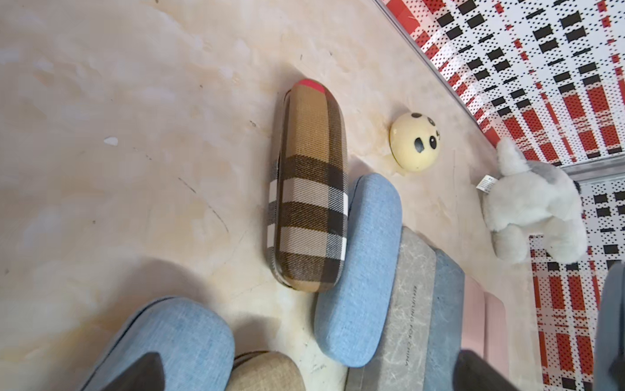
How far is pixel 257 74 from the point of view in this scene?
0.824 ft

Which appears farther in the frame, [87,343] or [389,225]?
[389,225]

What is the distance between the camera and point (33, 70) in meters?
0.153

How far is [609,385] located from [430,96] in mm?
371

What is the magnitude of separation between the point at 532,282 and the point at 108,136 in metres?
0.795

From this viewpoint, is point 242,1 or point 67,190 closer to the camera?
point 67,190

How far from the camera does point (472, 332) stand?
1.192 feet

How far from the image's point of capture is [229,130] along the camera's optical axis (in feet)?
0.734

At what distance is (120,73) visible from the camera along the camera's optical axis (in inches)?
7.10

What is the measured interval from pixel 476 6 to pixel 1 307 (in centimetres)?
60.2

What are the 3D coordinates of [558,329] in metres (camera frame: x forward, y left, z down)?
(0.659, -0.534, 0.274)

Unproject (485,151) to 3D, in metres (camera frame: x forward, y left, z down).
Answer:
(0.600, -0.341, -0.081)

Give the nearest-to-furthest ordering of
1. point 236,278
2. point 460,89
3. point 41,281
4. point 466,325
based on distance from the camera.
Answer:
1. point 41,281
2. point 236,278
3. point 466,325
4. point 460,89

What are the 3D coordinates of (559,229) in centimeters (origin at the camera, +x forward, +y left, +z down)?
(47.0, -38.0, 5.0)

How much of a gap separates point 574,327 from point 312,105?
0.761 m

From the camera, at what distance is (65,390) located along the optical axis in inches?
5.50

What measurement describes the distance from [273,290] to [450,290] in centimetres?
21.6

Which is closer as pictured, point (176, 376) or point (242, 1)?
point (176, 376)

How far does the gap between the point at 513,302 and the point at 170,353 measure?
2.005 ft

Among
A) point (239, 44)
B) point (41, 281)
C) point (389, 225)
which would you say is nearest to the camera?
point (41, 281)

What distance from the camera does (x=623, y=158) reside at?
659 millimetres

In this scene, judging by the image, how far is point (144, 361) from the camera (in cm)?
8.6

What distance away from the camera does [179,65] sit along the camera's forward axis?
207 millimetres
